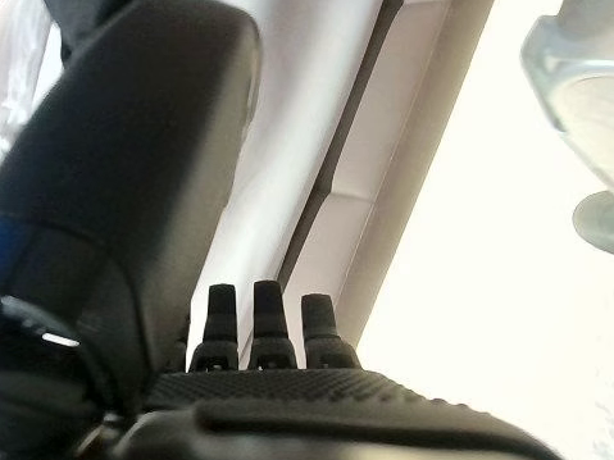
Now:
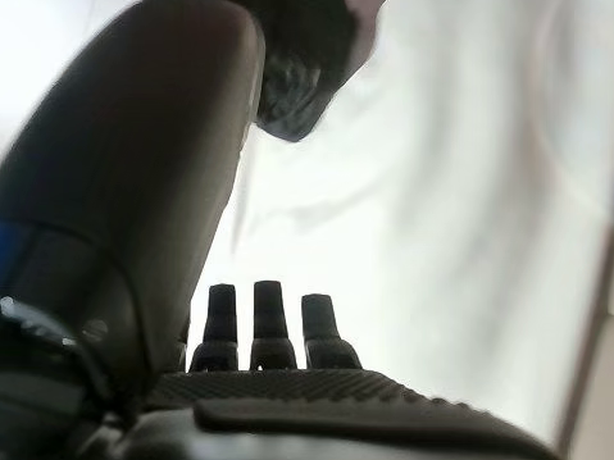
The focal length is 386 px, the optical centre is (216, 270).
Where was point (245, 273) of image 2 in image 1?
hidden
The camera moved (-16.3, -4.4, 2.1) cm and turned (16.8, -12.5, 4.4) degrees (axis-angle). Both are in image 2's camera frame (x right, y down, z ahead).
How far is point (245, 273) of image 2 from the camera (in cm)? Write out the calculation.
In image 1: hidden, so can't triangulate
Depth by eye ≈ 64.8 cm
